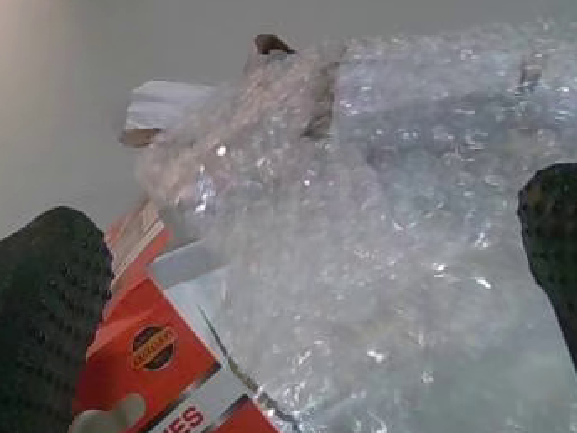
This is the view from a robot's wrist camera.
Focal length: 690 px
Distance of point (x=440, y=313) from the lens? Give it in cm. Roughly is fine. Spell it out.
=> Thirteen centimetres.
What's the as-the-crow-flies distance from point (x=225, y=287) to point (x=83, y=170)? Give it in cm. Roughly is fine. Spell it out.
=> Sixteen centimetres.
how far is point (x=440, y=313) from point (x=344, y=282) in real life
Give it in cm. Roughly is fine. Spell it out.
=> Two centimetres.
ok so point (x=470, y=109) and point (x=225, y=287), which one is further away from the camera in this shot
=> Point (x=470, y=109).
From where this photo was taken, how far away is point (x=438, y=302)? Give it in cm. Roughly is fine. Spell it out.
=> Thirteen centimetres.
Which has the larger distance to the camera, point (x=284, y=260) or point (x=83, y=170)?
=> Point (x=83, y=170).
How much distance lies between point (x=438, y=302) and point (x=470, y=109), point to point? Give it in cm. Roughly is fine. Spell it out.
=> Seven centimetres.
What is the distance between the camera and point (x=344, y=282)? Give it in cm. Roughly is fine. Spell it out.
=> Fourteen centimetres.
